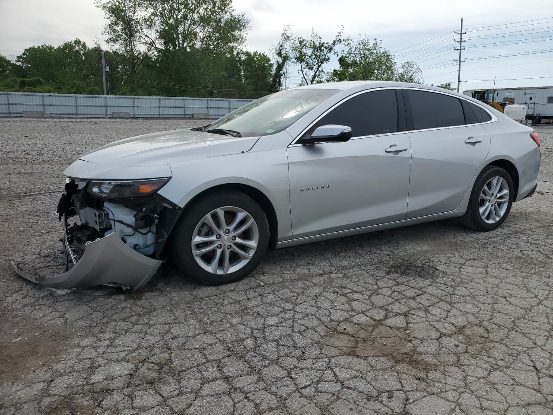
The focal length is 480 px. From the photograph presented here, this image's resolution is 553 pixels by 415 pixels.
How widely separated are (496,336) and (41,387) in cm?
272

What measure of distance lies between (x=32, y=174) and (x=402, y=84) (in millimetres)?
6957

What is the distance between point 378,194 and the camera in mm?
4465

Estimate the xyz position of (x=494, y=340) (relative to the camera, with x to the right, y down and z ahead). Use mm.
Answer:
(1386, 843, 3039)

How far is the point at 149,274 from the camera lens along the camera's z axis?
3.54 m

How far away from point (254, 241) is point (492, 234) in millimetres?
3016

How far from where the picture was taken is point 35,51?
7262 cm

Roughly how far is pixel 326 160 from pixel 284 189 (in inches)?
19.2

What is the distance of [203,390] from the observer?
249 cm

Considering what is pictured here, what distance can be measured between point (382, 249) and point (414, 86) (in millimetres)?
1708

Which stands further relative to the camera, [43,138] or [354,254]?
[43,138]

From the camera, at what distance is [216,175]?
3.63 meters

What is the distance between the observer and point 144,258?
3.44 meters

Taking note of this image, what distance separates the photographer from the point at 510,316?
11.1ft

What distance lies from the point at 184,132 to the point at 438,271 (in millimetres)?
2758

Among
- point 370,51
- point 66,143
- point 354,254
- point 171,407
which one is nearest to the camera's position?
point 171,407

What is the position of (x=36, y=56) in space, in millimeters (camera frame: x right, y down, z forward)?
(-35967, -22629, 71750)

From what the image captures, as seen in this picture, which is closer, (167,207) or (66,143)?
(167,207)

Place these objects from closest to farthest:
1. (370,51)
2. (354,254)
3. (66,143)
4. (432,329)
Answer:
(432,329) → (354,254) → (66,143) → (370,51)

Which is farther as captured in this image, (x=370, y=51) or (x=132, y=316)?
(x=370, y=51)

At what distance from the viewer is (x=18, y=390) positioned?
2469 millimetres

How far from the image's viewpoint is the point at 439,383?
258 cm

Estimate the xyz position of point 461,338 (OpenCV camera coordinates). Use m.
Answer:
(1.18, 0.84, 3.05)
